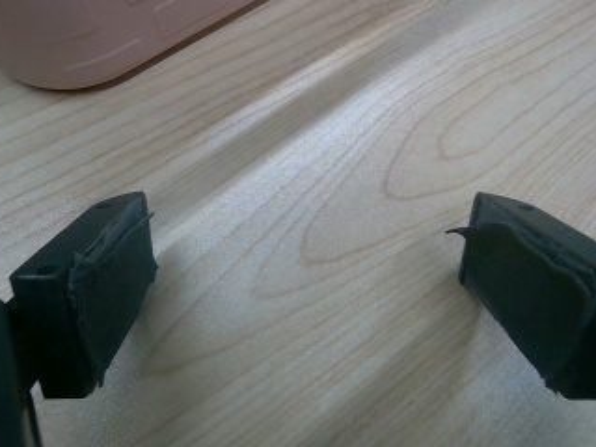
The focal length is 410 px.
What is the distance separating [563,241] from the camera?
71mm

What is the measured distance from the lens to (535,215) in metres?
0.081

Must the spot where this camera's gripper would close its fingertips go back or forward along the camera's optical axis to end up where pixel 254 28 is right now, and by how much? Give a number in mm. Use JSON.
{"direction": "forward", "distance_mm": 26}

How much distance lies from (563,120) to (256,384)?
0.392 ft

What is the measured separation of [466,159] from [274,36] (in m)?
0.075

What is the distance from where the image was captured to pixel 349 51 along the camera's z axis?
0.446 feet

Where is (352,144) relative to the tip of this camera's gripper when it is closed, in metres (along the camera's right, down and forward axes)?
(0.012, -0.025, 0.008)

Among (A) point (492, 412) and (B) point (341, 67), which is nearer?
(A) point (492, 412)

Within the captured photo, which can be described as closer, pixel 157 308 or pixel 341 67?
pixel 157 308

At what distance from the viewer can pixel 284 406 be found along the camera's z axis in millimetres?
89

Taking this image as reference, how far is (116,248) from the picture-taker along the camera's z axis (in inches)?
2.89

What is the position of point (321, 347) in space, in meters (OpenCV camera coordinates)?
(0.005, 0.029, 0.095)

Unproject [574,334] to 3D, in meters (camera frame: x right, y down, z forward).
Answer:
(0.043, 0.017, 0.065)

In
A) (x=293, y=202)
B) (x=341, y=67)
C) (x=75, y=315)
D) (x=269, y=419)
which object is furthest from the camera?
(x=341, y=67)

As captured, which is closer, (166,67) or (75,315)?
(75,315)

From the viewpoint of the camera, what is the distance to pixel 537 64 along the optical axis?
0.451 feet

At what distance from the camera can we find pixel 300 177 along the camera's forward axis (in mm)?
114

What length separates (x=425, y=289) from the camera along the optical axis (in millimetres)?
102

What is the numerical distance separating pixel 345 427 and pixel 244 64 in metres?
0.109

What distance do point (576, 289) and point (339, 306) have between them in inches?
1.93

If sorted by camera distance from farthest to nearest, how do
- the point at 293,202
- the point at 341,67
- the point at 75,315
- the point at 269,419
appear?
the point at 341,67 → the point at 293,202 → the point at 269,419 → the point at 75,315

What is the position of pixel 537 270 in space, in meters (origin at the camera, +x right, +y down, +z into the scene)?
(0.041, 0.008, 0.072)

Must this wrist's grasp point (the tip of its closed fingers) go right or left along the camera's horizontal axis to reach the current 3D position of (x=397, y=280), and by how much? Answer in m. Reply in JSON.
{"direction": "right", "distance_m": 0.021}

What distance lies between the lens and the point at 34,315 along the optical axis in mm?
60

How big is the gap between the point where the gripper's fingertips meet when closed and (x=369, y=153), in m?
0.029

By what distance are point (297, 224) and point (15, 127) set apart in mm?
90

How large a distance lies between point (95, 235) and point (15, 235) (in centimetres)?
5.0
